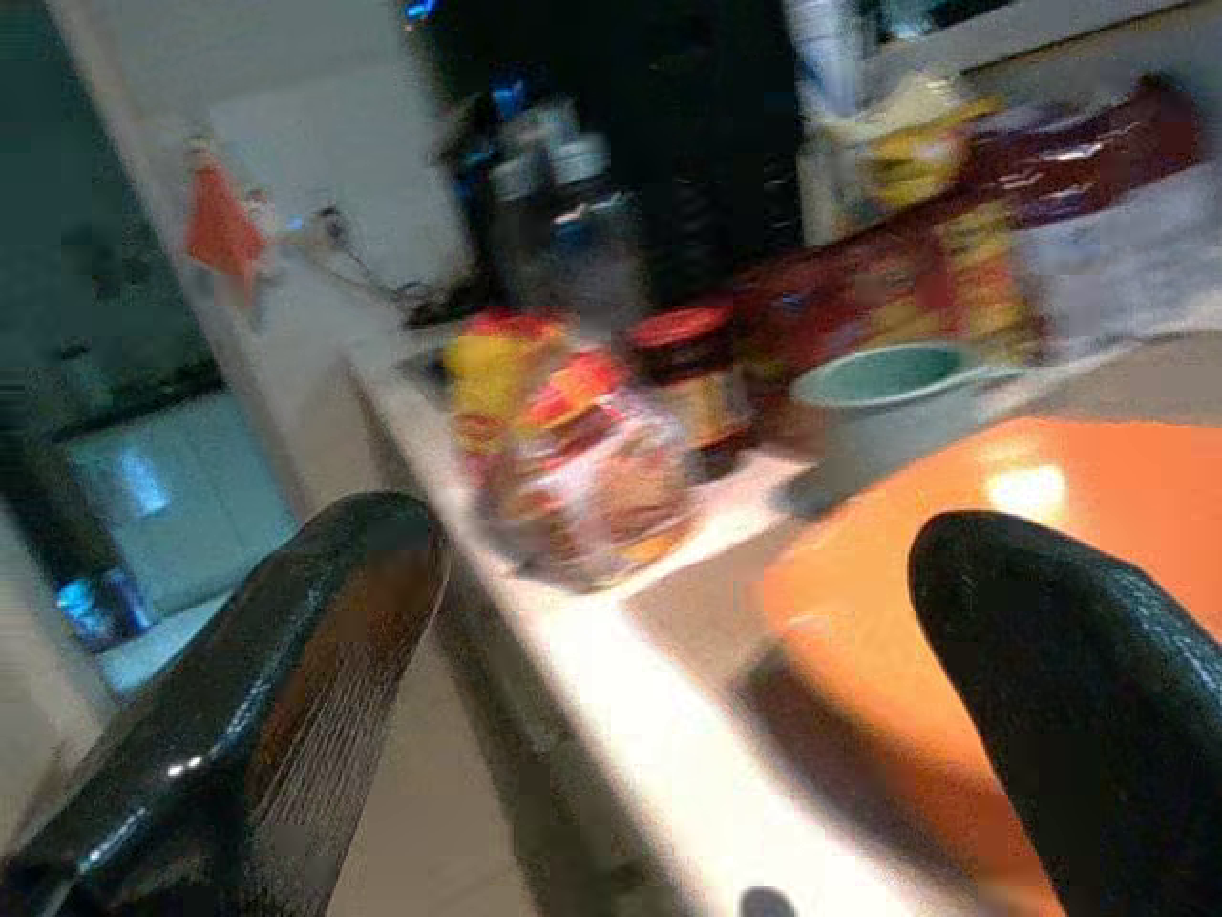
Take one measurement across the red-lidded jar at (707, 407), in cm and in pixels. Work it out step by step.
True size ≈ 11.2 cm
Opposite edges: (675, 309), (729, 470)
Apparent size = √((729 - 675)² + (470 - 309)²) = 170 px
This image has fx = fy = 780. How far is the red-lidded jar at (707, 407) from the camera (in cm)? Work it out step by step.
Distance from the camera = focal length × true size / apparent size = 780 × 11.2 / 170 = 51.4 cm
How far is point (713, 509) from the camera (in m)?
0.48
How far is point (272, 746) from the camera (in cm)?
6.1
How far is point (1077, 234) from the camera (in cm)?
50.0
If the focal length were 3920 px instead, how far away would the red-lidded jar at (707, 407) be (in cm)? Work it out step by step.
Distance from the camera = focal length × true size / apparent size = 3920 × 11.2 / 170 = 258.3 cm
